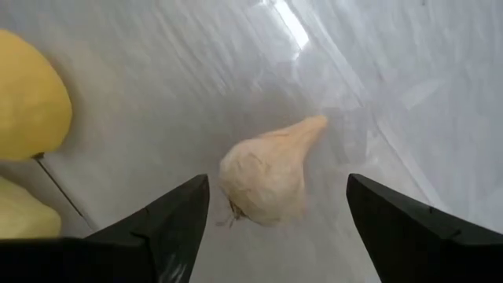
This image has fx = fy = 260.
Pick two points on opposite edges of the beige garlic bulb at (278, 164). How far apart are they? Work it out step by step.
Physical size ≈ 4.2 cm
Endpoints: (267, 133), (296, 215)
Size in the image = sqrt((296 - 267)^2 + (215 - 133)^2) = 87 px
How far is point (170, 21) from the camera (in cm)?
15.1
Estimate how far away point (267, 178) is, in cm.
11.3
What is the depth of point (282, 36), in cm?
14.9
